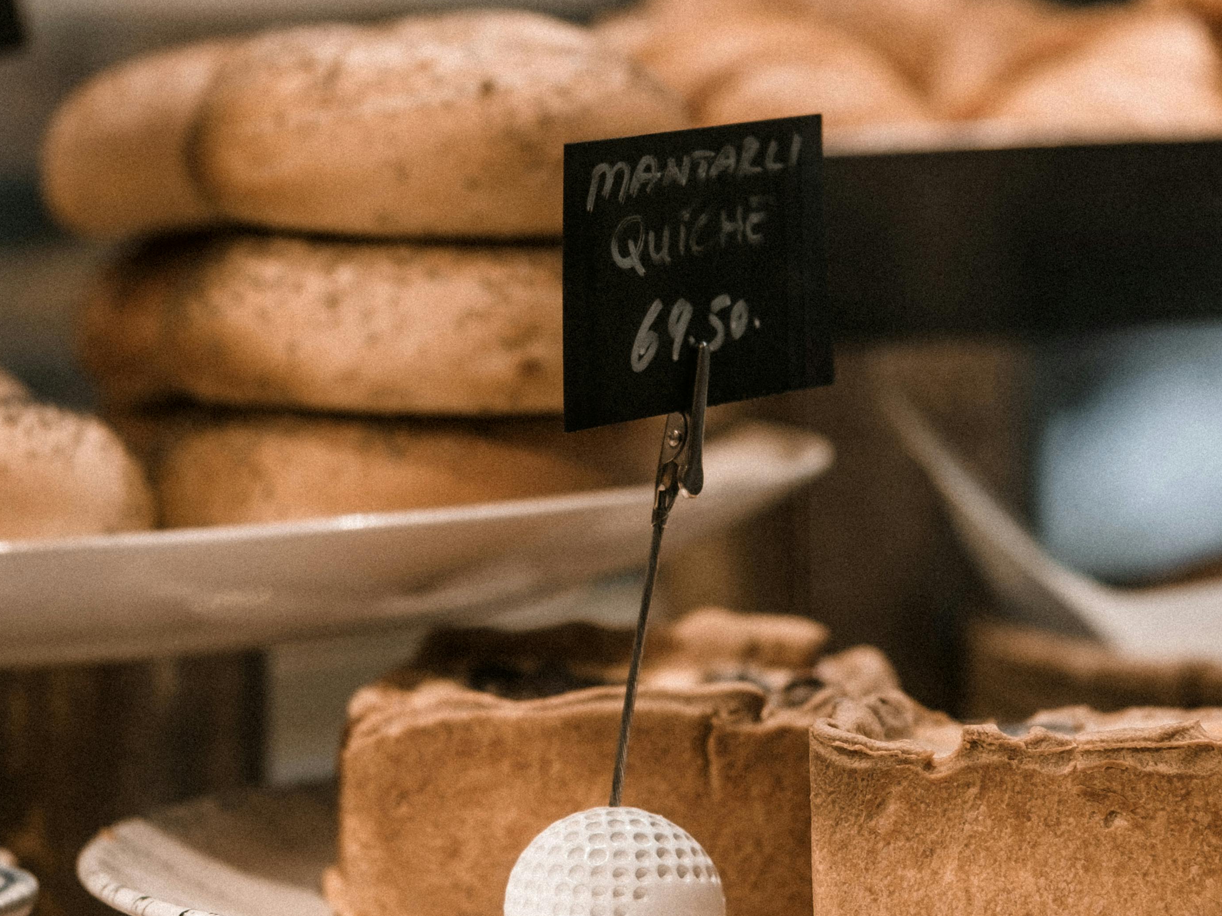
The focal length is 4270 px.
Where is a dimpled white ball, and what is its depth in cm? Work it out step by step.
Pixel: (613, 890)
Opposite edges: (505, 890), (720, 890)
Size in the image = 720 - 505 = 215 px
Actual size ≈ 4.4 cm
Depth = focal length × actual size / size in the image = 4270 × 4.4 / 215 = 87.4 cm
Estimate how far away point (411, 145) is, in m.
1.058
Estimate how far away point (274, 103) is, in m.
1.081
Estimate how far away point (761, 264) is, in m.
0.893
